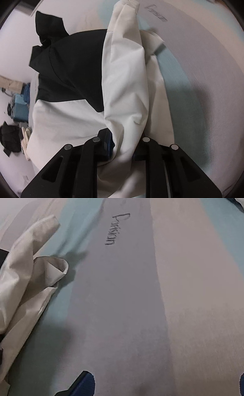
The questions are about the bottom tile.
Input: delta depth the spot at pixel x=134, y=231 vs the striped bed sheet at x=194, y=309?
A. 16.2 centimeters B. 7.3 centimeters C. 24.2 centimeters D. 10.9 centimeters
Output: A
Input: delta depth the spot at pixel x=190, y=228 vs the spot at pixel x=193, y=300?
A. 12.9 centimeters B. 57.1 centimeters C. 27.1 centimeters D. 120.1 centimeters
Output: A
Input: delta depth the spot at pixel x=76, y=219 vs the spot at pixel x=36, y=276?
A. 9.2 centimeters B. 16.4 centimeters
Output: B
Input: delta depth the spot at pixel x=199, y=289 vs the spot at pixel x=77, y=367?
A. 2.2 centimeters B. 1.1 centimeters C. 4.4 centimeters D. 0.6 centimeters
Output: C
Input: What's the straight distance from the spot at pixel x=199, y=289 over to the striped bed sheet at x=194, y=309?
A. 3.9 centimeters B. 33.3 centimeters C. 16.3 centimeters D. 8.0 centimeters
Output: A
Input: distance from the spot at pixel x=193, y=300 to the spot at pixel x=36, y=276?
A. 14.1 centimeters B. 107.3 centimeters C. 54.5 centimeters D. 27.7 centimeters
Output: D
